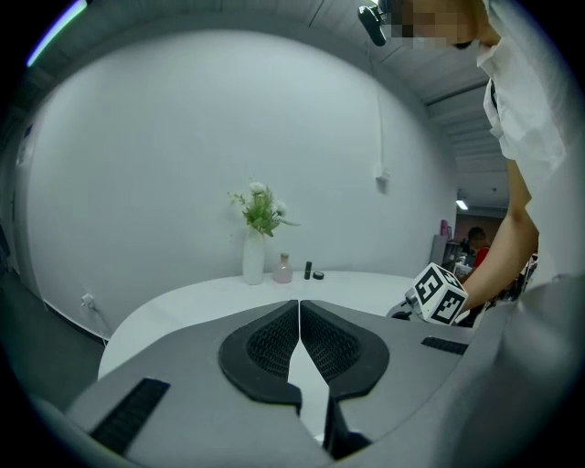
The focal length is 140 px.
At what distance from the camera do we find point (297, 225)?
1.999 feet

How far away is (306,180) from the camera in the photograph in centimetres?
59.5

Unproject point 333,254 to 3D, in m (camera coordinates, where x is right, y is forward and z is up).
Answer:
(0.193, 0.693, -0.105)

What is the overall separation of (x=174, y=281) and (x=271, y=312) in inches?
25.99

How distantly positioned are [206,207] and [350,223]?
0.679 m

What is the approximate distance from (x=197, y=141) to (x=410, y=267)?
5.367 ft

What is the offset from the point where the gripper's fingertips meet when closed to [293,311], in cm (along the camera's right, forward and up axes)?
(-0.9, -1.5, -0.4)

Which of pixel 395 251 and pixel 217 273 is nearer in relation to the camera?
pixel 217 273

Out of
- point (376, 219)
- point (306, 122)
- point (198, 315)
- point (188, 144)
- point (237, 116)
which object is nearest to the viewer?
point (198, 315)

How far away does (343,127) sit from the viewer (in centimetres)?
61.0

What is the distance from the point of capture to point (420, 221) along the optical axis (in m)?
0.942

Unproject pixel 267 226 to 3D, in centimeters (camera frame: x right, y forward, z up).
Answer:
(-9.0, 43.4, 2.6)

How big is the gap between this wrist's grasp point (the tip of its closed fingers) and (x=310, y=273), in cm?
46.6

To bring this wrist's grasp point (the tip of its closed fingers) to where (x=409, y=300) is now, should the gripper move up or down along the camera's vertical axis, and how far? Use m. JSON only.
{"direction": "down", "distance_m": 0.071}

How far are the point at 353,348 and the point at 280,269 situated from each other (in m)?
0.464

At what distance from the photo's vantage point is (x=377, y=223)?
76.6 cm

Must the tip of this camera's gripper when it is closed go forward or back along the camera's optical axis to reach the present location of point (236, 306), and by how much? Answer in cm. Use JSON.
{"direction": "forward", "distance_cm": 21.6}

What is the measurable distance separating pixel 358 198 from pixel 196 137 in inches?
32.16

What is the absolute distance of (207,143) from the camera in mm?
444

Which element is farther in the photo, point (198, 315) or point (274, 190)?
point (274, 190)

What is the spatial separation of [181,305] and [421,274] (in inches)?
21.32

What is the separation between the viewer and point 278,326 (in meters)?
0.078

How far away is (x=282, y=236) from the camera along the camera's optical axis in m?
0.599

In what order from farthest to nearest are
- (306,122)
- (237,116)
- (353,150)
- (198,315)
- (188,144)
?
(353,150) > (306,122) > (237,116) > (188,144) > (198,315)

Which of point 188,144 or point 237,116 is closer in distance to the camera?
point 188,144

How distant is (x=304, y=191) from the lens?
60.0cm

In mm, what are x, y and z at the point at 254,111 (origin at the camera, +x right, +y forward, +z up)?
(-179, 474, 541)
